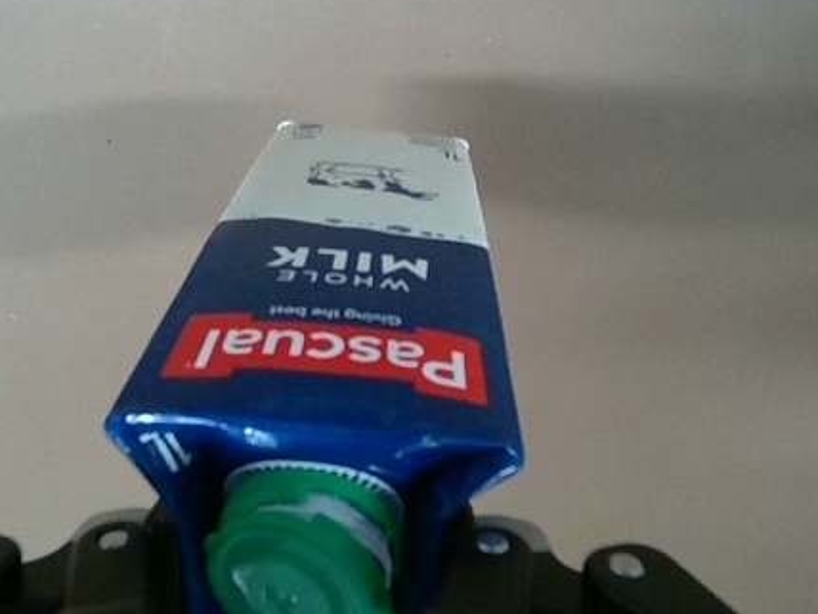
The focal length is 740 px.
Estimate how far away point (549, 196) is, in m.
0.47
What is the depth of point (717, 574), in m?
0.60
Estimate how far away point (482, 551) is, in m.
0.12
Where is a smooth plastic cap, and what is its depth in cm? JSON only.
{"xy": [299, 570], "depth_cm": 11.2}
